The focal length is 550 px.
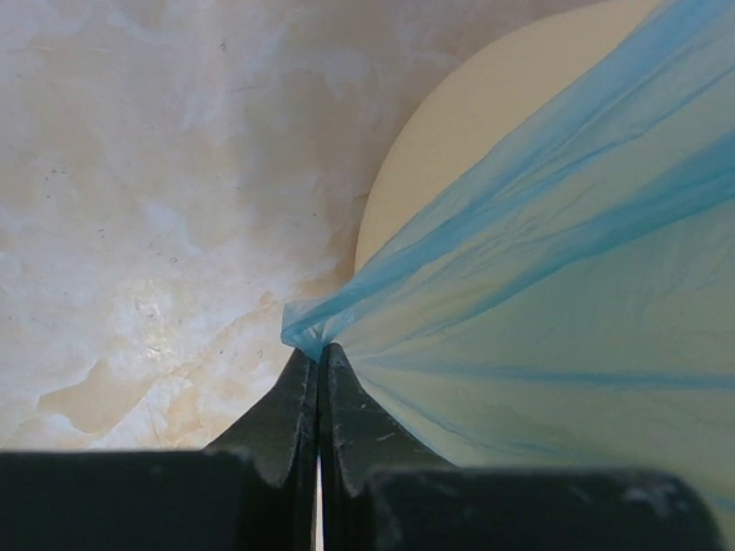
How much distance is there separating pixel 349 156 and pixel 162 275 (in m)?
0.089

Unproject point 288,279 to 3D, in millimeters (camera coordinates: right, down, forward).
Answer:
(-34, 2, 234)

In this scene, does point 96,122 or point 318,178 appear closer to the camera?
point 96,122

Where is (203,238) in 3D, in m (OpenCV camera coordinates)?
(-0.064, -0.014, 0.212)

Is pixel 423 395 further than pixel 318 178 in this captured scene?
No

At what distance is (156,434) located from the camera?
22.8cm

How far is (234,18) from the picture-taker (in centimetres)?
19.3

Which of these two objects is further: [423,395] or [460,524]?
[423,395]

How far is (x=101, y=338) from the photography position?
205mm

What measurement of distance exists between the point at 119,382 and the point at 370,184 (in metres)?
0.132

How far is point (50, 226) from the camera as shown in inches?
7.31

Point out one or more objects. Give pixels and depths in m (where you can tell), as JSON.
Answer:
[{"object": "blue trash bag", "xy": [664, 298]}, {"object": "marble tabletop", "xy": [139, 317], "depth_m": 0.210}]

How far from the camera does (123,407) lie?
218 mm

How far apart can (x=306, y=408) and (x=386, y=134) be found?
0.160 metres

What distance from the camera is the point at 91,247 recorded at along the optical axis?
194 mm

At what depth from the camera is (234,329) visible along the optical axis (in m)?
0.230

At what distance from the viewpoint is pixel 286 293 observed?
0.235 metres

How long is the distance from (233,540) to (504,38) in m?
0.221
